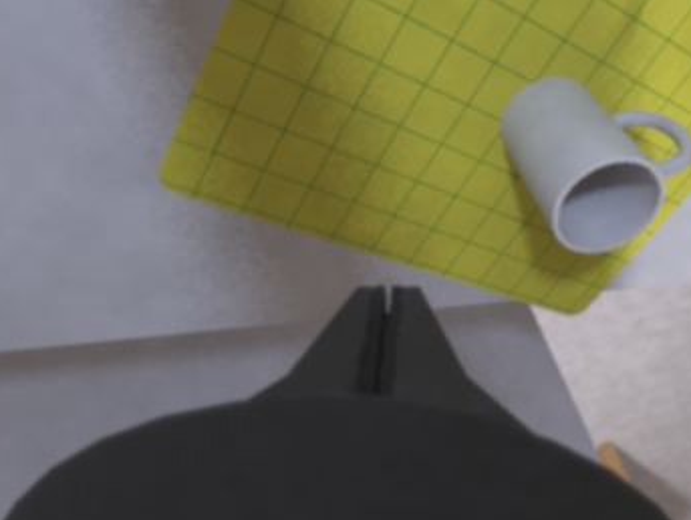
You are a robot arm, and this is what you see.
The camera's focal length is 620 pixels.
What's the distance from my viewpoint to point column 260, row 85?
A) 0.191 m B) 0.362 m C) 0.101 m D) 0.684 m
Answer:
B)
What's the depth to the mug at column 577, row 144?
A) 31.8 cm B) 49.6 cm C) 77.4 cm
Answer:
A)
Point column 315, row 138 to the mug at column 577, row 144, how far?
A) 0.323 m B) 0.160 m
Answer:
B)
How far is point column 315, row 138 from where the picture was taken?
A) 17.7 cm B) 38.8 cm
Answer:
B)
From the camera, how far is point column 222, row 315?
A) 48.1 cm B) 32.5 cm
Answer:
A)
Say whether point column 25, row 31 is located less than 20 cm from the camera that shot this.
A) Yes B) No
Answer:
B)
